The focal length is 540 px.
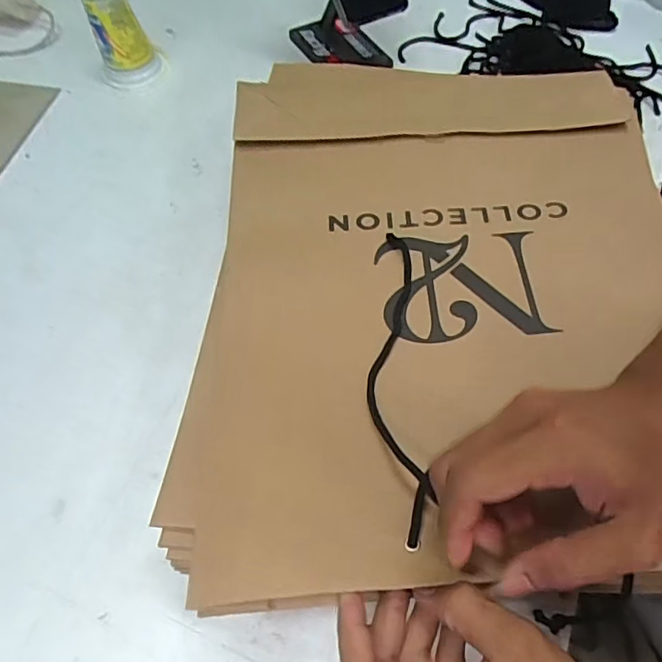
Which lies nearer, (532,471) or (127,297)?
(532,471)

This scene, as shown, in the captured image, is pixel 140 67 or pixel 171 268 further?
pixel 140 67

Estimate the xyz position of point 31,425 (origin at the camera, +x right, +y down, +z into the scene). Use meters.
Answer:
(-0.227, 0.076, 0.440)

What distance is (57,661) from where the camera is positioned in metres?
0.340

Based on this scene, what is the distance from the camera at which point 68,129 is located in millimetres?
644

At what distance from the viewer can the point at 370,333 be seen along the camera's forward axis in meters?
0.357

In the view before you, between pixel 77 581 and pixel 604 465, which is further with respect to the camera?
pixel 77 581

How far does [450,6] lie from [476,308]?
53.0 centimetres

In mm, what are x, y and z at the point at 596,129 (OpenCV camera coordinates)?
(224, -167, 444)

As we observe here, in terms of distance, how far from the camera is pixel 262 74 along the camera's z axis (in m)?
0.671

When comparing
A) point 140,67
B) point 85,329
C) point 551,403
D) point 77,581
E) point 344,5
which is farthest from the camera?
point 140,67

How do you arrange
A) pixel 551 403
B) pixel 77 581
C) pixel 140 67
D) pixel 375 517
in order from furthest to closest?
pixel 140 67
pixel 77 581
pixel 375 517
pixel 551 403

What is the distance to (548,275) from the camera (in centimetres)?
37.3

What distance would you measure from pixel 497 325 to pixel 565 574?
0.590ft

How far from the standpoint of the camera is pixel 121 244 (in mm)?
543

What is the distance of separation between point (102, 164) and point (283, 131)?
25.0 centimetres

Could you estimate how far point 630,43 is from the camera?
0.659 m

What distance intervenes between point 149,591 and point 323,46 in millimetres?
604

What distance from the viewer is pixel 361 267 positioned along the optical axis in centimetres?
39.9

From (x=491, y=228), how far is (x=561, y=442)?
24.2 cm

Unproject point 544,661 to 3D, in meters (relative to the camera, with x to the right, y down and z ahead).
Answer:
(0.091, 0.140, 0.203)

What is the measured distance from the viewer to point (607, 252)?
376 mm

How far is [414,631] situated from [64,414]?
0.325 metres
